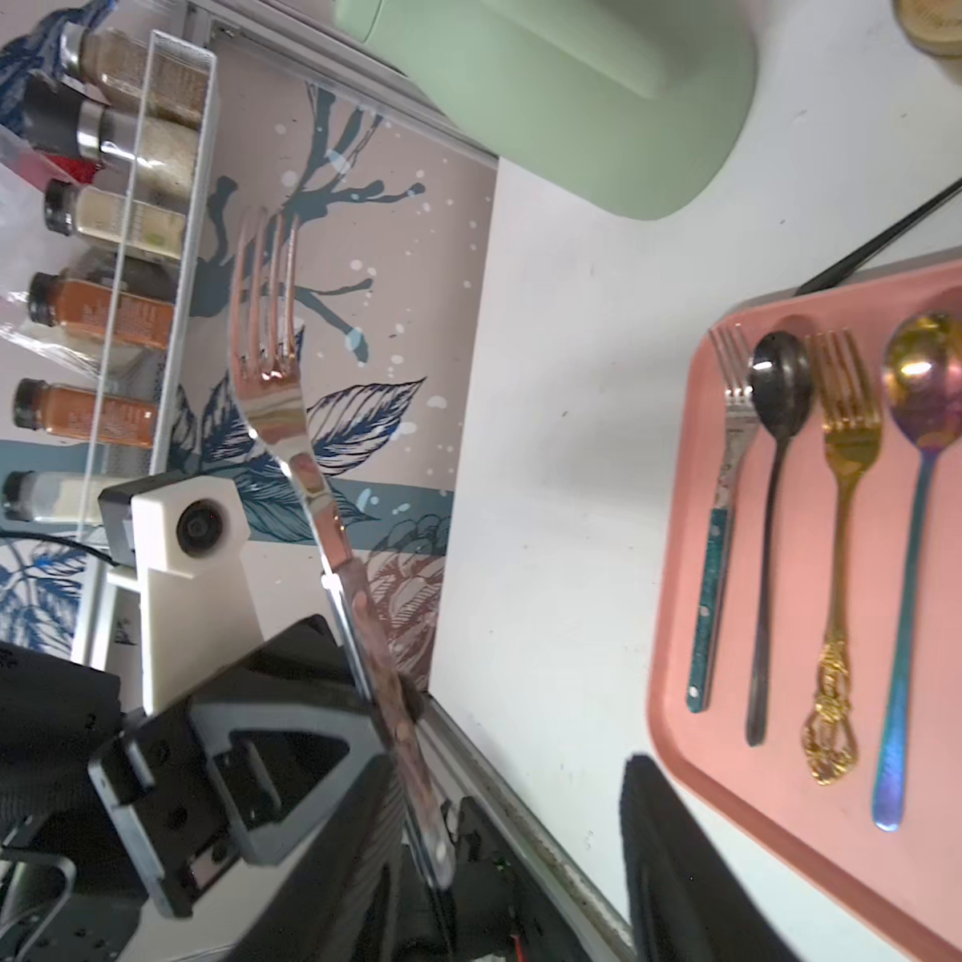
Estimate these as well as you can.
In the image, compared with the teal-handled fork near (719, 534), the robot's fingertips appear lower.
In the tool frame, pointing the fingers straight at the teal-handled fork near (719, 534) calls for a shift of 122mm right and 82mm down.
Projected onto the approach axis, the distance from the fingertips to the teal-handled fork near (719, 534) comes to 208mm.
